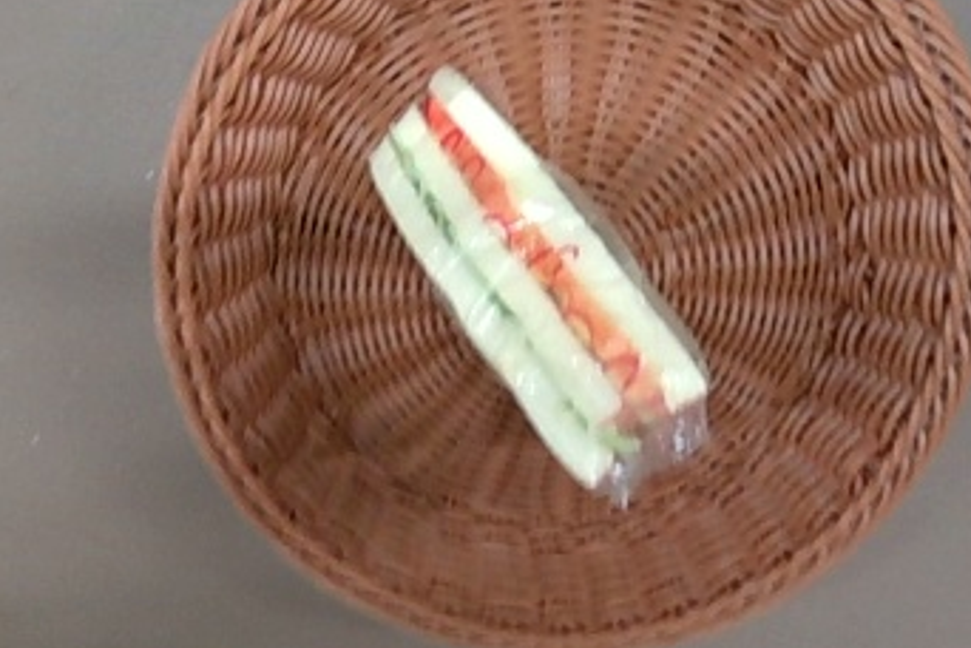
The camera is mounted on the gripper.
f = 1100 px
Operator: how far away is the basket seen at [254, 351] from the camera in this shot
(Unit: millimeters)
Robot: 419 millimeters
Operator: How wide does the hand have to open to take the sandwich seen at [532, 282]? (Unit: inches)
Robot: 2 inches
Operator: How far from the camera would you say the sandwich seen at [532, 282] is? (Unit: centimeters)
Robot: 34 centimeters
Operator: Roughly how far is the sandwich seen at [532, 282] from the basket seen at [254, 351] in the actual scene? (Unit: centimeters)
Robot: 13 centimeters
